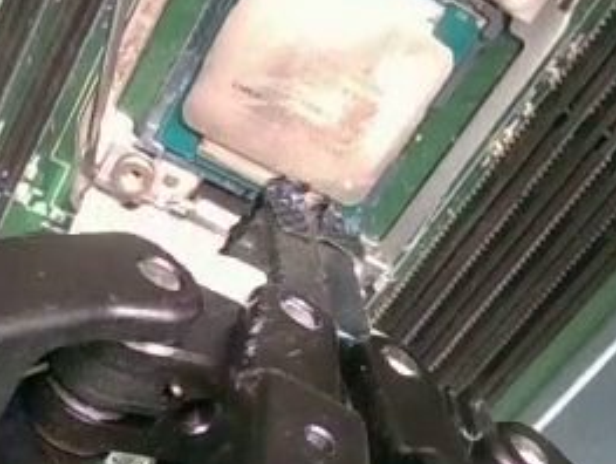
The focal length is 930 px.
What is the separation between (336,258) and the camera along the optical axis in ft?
0.509

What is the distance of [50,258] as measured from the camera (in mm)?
101

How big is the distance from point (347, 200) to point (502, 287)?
0.153ft

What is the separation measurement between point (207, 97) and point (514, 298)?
0.085m

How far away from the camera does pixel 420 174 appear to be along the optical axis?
20.4 cm

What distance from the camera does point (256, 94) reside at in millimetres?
185

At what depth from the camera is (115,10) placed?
0.596ft

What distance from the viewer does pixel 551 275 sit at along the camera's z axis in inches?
8.47

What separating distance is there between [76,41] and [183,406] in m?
0.099

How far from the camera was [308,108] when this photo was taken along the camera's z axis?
18.7cm

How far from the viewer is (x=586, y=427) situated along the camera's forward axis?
0.216 metres

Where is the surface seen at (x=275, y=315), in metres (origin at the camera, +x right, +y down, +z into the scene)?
(-0.004, 0.011, 0.119)

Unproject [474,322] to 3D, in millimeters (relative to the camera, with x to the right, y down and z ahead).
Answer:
(39, 21, 222)

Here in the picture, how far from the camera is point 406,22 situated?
0.180 m

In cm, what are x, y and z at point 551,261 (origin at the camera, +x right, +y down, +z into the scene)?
(5.4, 0.7, 21.2)

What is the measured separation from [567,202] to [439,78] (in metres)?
0.046

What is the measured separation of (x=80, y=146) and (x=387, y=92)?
0.211ft

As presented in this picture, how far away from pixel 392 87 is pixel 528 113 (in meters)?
0.033
